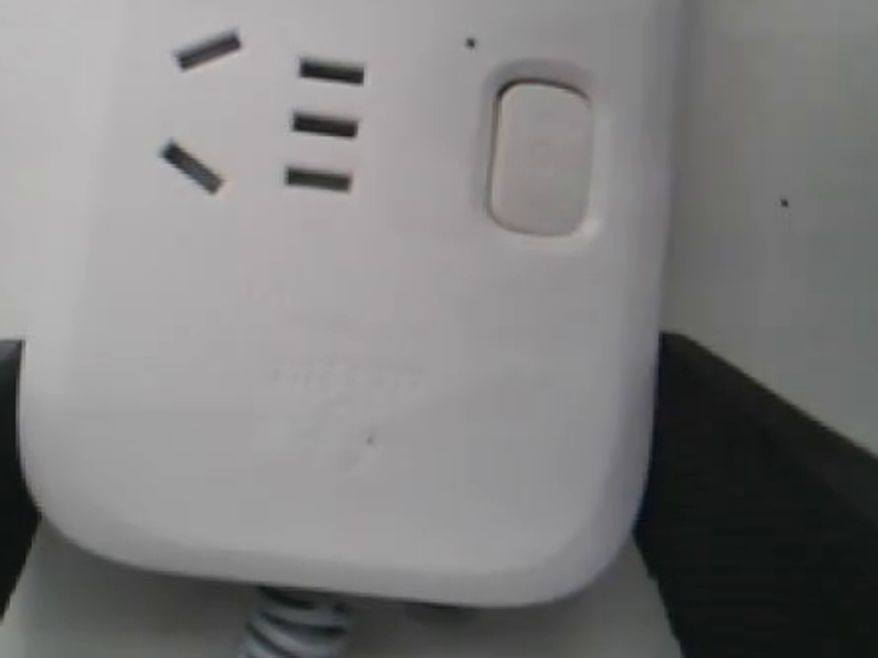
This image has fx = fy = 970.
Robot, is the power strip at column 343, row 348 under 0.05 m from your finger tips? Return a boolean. True
